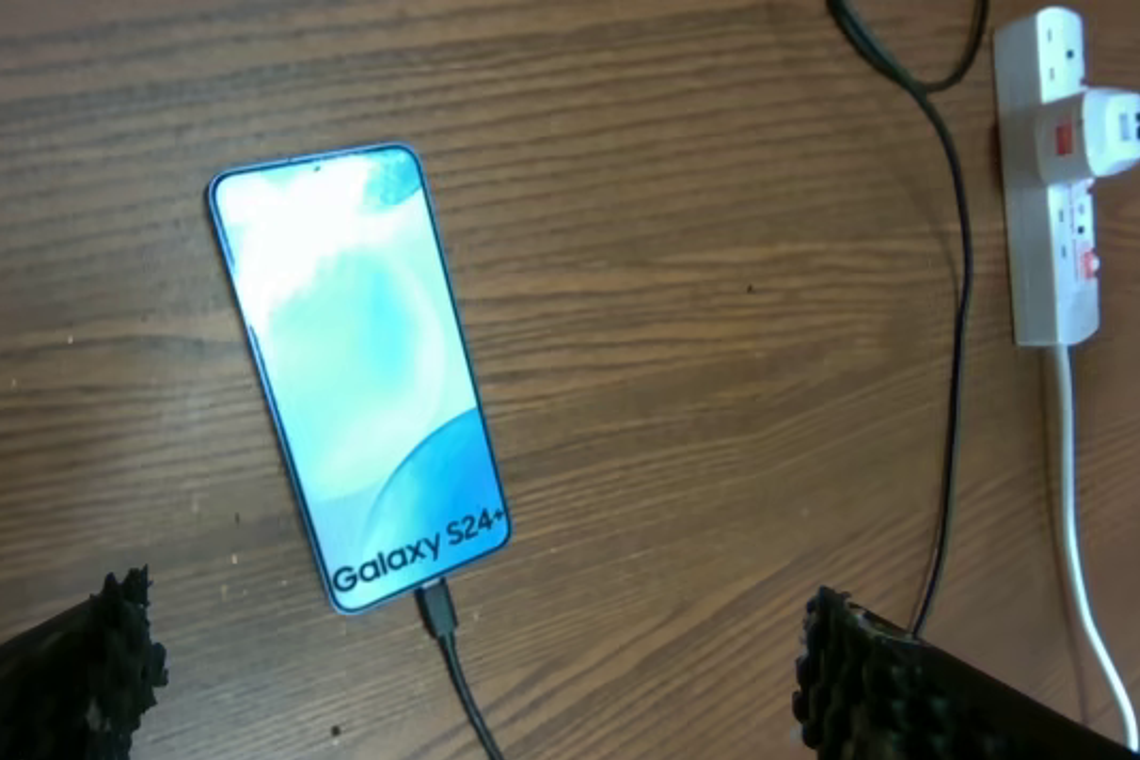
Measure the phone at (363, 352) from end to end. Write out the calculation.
Actual size ≈ 15.7 cm
Edge pixels: (307, 159), (430, 579)
Size in pixels = sqrt((430 - 307)^2 + (579 - 159)^2) = 438 px
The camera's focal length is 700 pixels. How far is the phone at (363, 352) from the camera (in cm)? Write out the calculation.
Depth = focal length * actual size / size in pixels = 700 * 15.7 / 438 = 25.1 cm
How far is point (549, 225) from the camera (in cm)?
29.0
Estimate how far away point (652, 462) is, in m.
0.319
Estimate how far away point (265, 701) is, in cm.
24.4
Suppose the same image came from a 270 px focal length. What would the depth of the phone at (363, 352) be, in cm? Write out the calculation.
Depth = focal length * actual size / size in pixels = 270 * 15.7 / 438 = 9.7 cm
